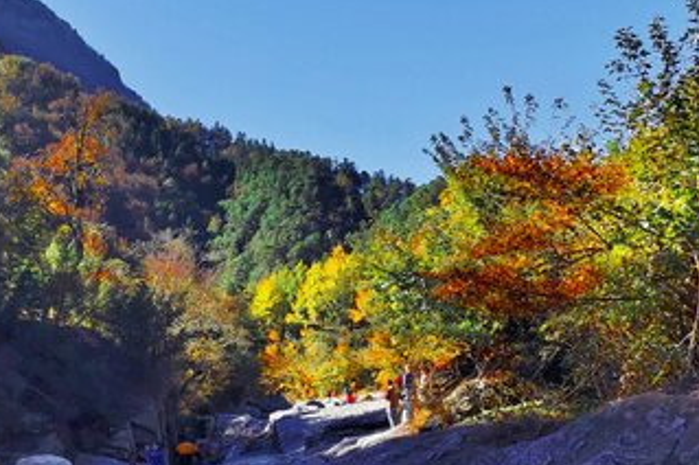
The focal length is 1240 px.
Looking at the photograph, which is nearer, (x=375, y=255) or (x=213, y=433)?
(x=375, y=255)

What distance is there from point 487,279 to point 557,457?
418 centimetres

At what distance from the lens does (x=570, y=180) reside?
22.6 meters

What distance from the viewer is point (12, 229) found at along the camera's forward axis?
2295 inches

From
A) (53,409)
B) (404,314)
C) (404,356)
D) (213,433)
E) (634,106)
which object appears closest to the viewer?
(634,106)

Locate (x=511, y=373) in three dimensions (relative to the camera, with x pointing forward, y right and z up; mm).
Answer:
(27724, 3491, -3092)

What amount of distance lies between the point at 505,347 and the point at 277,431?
26595 millimetres

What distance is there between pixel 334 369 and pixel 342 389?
499 centimetres

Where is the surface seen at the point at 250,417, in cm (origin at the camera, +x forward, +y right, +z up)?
(7048, -567, -1058)

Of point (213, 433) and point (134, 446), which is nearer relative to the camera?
point (134, 446)

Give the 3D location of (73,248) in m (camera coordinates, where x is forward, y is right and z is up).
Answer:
(73.01, -16.59, -1.00)

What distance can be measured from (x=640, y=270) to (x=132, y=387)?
39.8 meters

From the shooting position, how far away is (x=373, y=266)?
90.8 ft

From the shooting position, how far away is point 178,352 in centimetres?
6105

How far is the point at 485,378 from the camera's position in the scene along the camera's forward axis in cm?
2816

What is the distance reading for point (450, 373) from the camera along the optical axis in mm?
31631

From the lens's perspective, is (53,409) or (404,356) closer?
(404,356)

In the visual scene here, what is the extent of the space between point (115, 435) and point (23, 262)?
374 inches

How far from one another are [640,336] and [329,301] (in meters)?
50.9

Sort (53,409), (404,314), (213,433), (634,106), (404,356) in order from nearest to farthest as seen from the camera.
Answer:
1. (634,106)
2. (404,314)
3. (404,356)
4. (53,409)
5. (213,433)

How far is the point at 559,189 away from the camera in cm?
2254

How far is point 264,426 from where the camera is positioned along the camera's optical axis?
64392 millimetres

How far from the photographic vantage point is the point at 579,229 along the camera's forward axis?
23747 mm
